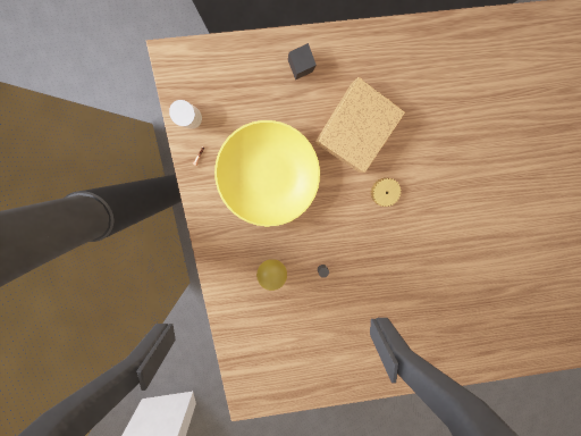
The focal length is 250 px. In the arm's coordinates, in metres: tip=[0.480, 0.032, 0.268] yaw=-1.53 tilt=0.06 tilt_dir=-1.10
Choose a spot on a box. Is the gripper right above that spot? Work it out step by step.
Box: at (360, 126)
Spot straight below the gripper: (273, 208)
Gap right in the picture ≈ 0.144 m
Gap up in the picture ≈ 0.133 m
Picture right, in the arm's axes = (cos(yaw), sin(yaw)) = (cos(-1.53), sin(-1.53)) = (0.041, -0.999)
Picture up, in the arm's axes = (-sin(yaw), cos(yaw)) = (0.999, 0.041)
Move = gap right × picture right + gap up × picture up = 0.144 × (0.041, -0.999) + 0.133 × (0.999, 0.041) = (0.139, -0.138) m
Goal = tip + move = (0.480, 0.032) + (0.139, -0.138) = (0.619, -0.106) m
Length of the move = √(0.139² + (-0.138)²) = 0.196 m
Lined up (within 0.02 m)? 0.196 ≥ 0.02, so no
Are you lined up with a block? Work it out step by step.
Block: at (301, 61)
Spot straight below the gripper: (273, 208)
Gap right in the picture ≈ 0.050 m
Gap up in the picture ≈ 0.228 m
Picture right, in the arm's axes = (cos(yaw), sin(yaw)) = (cos(-1.53), sin(-1.53)) = (0.041, -0.999)
Picture up, in the arm's axes = (-sin(yaw), cos(yaw)) = (0.999, 0.041)
Move = gap right × picture right + gap up × picture up = 0.050 × (0.041, -0.999) + 0.228 × (0.999, 0.041) = (0.230, -0.041) m
Goal = tip + move = (0.480, 0.032) + (0.230, -0.041) = (0.710, -0.009) m
Length of the move = √(0.230² + (-0.041)²) = 0.234 m
Lined up (within 0.02 m)? 0.234 ≥ 0.02, so no
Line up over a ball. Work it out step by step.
Ball: at (271, 275)
Spot straight below the gripper: (273, 208)
Gap right in the picture ≈ -0.008 m
Gap up in the picture ≈ -0.111 m
Picture right, in the arm's axes = (cos(yaw), sin(yaw)) = (cos(-1.53), sin(-1.53)) = (0.041, -0.999)
Picture up, in the arm's axes = (-sin(yaw), cos(yaw)) = (0.999, 0.041)
Move = gap right × picture right + gap up × picture up = -0.008 × (0.041, -0.999) + (-0.111) × (0.999, 0.041) = (-0.111, 0.003) m
Goal = tip + move = (0.480, 0.032) + (-0.111, 0.003) = (0.369, 0.035) m
Length of the move = √((-0.111)² + 0.003²) = 0.111 m
Lined up already (within 0.02 m)? 0.111 ≥ 0.02, so no
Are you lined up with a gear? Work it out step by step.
Gear: at (385, 192)
Spot straight below the gripper: (273, 208)
Gap right in the picture ≈ 0.204 m
Gap up in the picture ≈ 0.022 m
Picture right, in the arm's axes = (cos(yaw), sin(yaw)) = (cos(-1.53), sin(-1.53)) = (0.041, -0.999)
Picture up, in the arm's axes = (-sin(yaw), cos(yaw)) = (0.999, 0.041)
Move = gap right × picture right + gap up × picture up = 0.204 × (0.041, -0.999) + 0.022 × (0.999, 0.041) = (0.030, -0.203) m
Goal = tip + move = (0.480, 0.032) + (0.030, -0.203) = (0.510, -0.171) m
Length of the move = √(0.030² + (-0.203)²) = 0.205 m
Lined up (within 0.02 m)? 0.205 ≥ 0.02, so no
